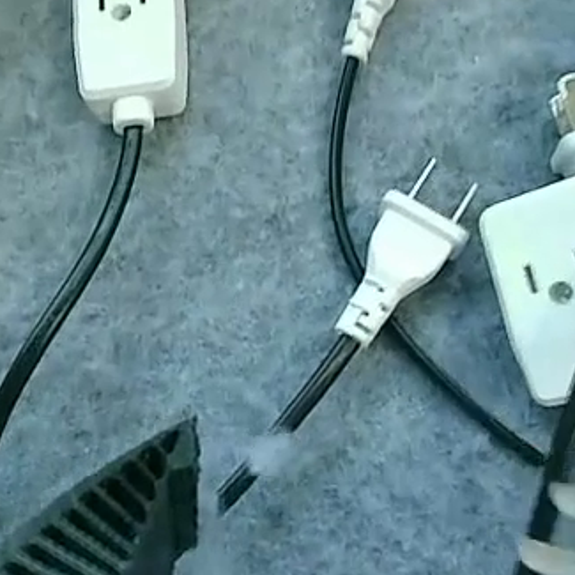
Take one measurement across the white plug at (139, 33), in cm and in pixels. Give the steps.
Actual size: about 3.2 cm
Endpoints: (75, 38), (186, 31)
Size in pixels = sqrt((186 - 75)^2 + (38 - 31)^2) = 111 px
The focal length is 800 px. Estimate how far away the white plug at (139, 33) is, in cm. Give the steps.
Depth = focal length * actual size / size in pixels = 800 * 3.2 / 111 = 23.1 cm
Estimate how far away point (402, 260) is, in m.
0.20
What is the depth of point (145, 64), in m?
0.23
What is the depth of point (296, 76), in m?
0.23
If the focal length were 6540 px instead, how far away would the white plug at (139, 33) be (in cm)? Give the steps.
Depth = focal length * actual size / size in pixels = 6540 * 3.2 / 111 = 188.5 cm
